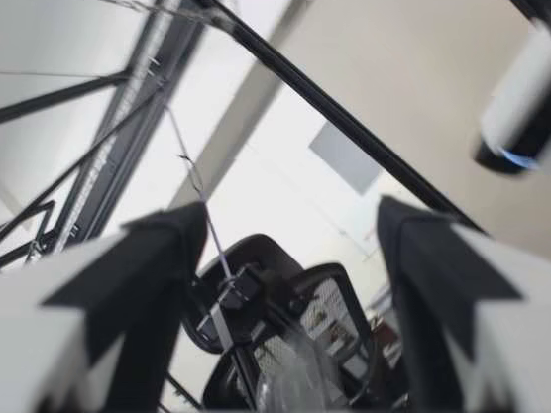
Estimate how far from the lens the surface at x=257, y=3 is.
It's 161 cm away.
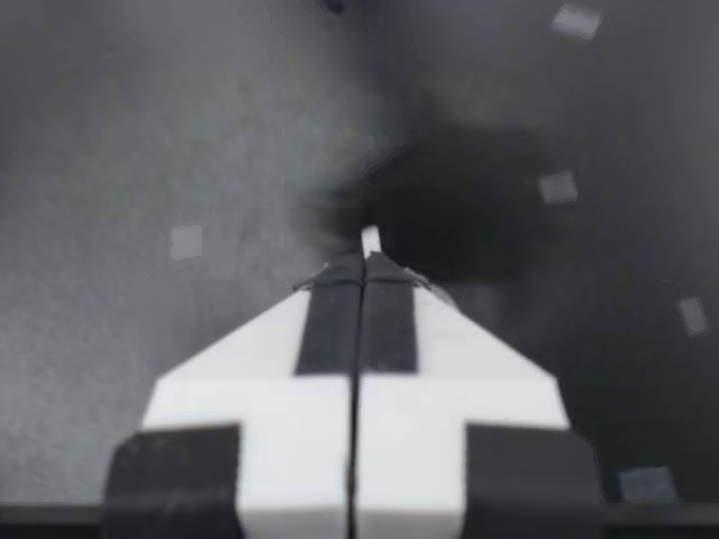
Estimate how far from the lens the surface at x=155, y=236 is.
It's 43 cm away.
